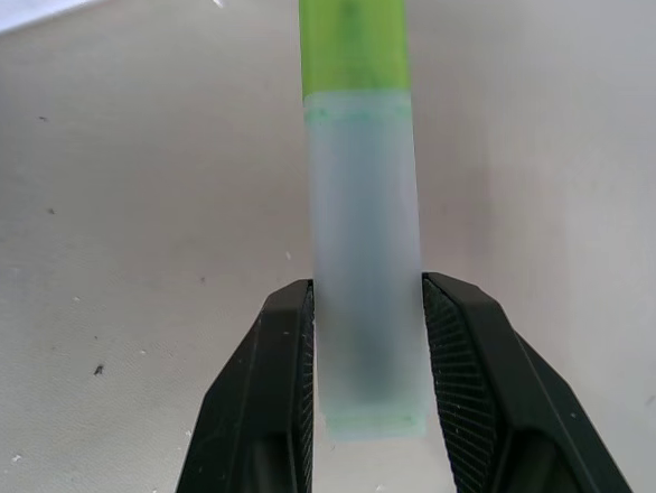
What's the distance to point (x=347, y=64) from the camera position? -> Roughly 9.0 centimeters.
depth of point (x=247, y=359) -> Roughly 6.7 centimeters from the viewpoint.
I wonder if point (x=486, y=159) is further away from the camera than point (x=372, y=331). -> yep
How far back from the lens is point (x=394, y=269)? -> About 9.1 centimeters.
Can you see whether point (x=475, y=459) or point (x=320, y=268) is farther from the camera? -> Point (x=320, y=268), I'd say.
